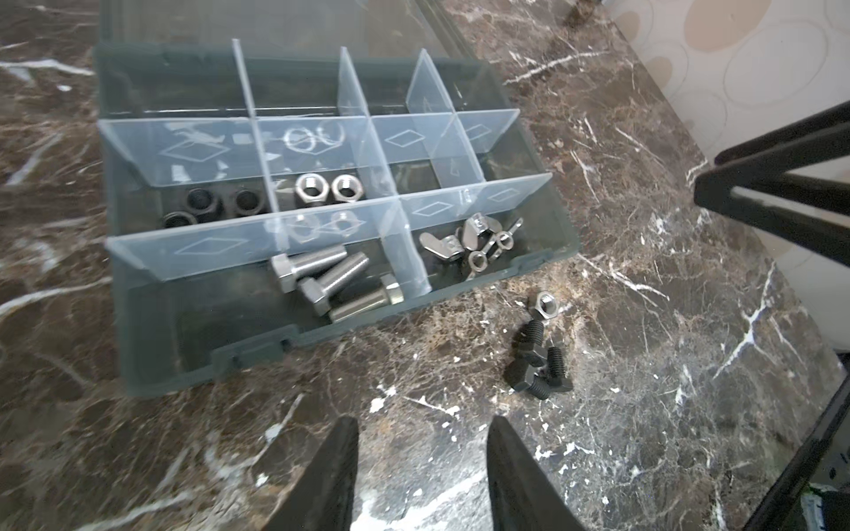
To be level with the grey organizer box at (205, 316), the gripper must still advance 9.4 centimetres.
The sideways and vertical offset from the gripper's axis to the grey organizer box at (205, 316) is 13.4 centimetres left and 2.4 centimetres down.
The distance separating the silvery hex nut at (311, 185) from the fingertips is 19.8 centimetres.
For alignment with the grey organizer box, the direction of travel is left.
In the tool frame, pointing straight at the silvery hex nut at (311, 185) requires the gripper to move up.
